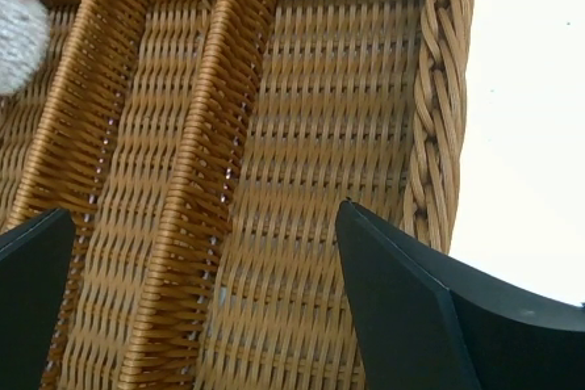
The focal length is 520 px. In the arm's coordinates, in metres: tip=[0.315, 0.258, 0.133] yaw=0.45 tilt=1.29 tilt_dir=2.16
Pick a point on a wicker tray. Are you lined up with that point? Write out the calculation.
Wicker tray: at (239, 79)
Spot straight below the gripper: (307, 269)
Error right in the image ≈ -0.020 m
Error up in the image ≈ 0.090 m
Image right, in the arm's axes = (cos(yaw), sin(yaw)) = (cos(0.45), sin(0.45)) = (0.900, 0.435)
Image up, in the arm's axes = (-sin(yaw), cos(yaw)) = (-0.435, 0.900)
Move = error right * image right + error up * image up = -0.020 * (0.900, 0.435) + 0.090 * (-0.435, 0.900) = (-0.057, 0.072) m
Target = tip + move = (0.315, 0.258) + (-0.057, 0.072) = (0.258, 0.330) m
Distance to move = sqrt((-0.057)^2 + 0.072^2) = 0.092 m
Lined up (within 0.02 m)? 0.092 >= 0.02, so no
